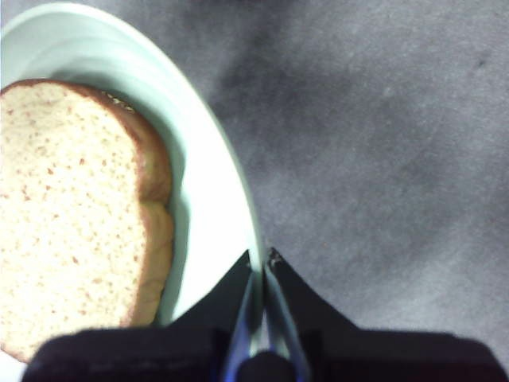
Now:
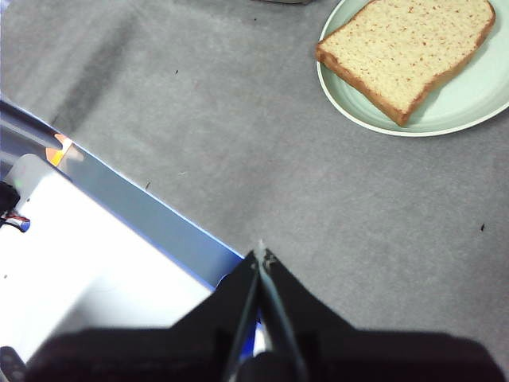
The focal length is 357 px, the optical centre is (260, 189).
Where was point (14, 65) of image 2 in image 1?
out of view
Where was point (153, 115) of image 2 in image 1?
hidden
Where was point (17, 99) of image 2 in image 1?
out of view
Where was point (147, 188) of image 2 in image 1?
hidden
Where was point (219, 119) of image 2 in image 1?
hidden
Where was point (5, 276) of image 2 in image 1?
out of view
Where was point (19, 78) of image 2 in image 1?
out of view
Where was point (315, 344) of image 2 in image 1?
on the gripper
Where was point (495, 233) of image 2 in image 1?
out of view
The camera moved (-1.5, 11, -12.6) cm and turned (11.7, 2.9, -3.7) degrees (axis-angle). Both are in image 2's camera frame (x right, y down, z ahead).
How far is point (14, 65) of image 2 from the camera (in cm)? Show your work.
In image 1: out of view, so can't triangulate
Estimated depth ~ 61.8 cm
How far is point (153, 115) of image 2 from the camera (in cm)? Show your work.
In image 1: hidden, so can't triangulate
Estimated depth ~ 46.1 cm
